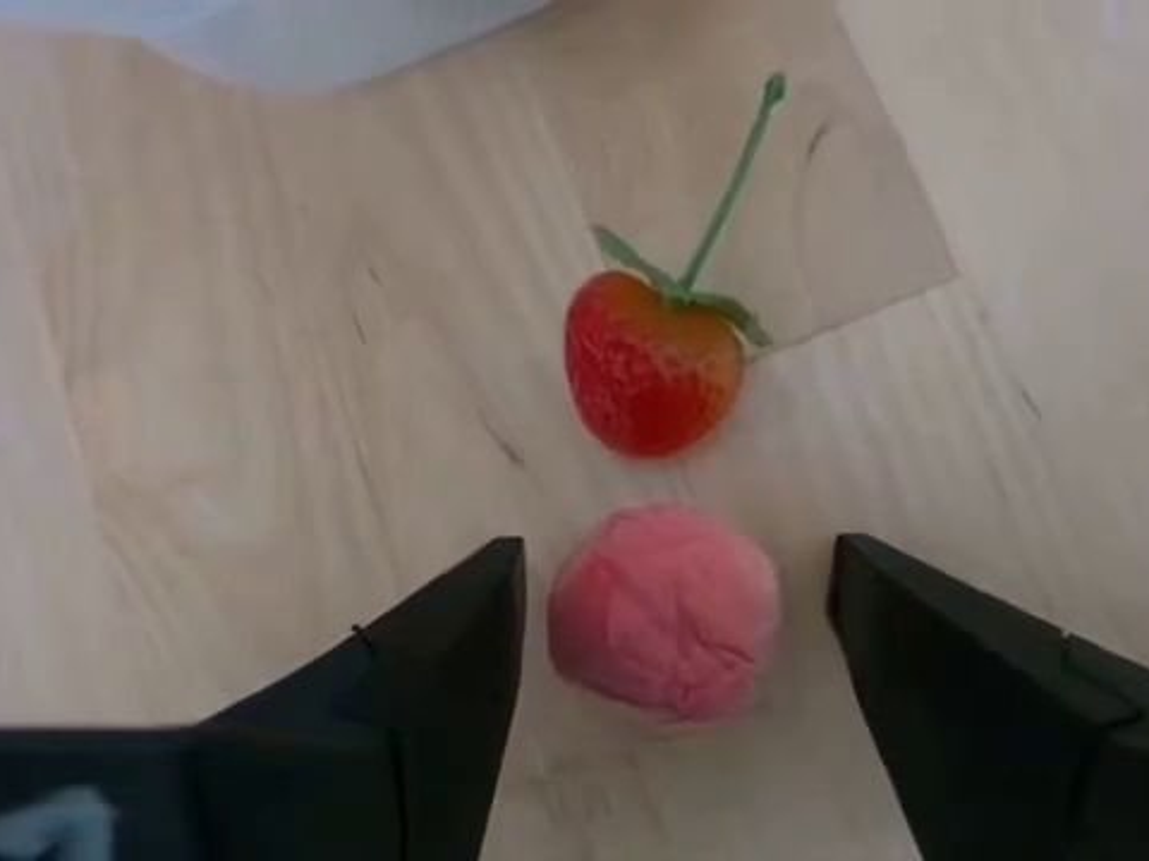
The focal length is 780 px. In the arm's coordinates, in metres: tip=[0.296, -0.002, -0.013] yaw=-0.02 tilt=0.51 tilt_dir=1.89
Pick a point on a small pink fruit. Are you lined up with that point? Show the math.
Small pink fruit: pixel (664, 613)
Going straight down, the gripper lands at: (678, 565)
Offset right in the image ≈ 0.000 m
Offset up in the image ≈ -0.005 m
Image right, in the arm's axes = (cos(yaw), sin(yaw)) = (cos(-0.02), sin(-0.02)) = (1.000, -0.020)
Image up, in the arm's axes = (-sin(yaw), cos(yaw)) = (0.020, 1.000)
Move = offset right × image right + offset up × image up = 0.000 × (1.000, -0.020) + (-0.005) × (0.020, 1.000) = (0.000, -0.005) m
Goal = tip + move = (0.296, -0.002) + (0.000, -0.005) = (0.296, -0.007) m
Length of the move = √(0.000² + (-0.005)²) = 0.005 m
Lined up (within 0.02 m)? 0.005 < 0.02, so yes
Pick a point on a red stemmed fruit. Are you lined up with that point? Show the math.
Red stemmed fruit: pixel (652, 362)
Going straight down, the gripper lands at: (678, 565)
Offset right in the image ≈ -0.002 m
Offset up in the image ≈ 0.026 m
Image right, in the arm's axes = (cos(yaw), sin(yaw)) = (cos(-0.02), sin(-0.02)) = (1.000, -0.020)
Image up, in the arm's axes = (-sin(yaw), cos(yaw)) = (0.020, 1.000)
Move = offset right × image right + offset up × image up = -0.002 × (1.000, -0.020) + 0.026 × (0.020, 1.000) = (-0.001, 0.026) m
Goal = tip + move = (0.296, -0.002) + (-0.001, 0.026) = (0.295, 0.024) m
Length of the move = √((-0.001)² + 0.026²) = 0.026 m
Lined up (within 0.02 m)? 0.026 ≥ 0.02, so no
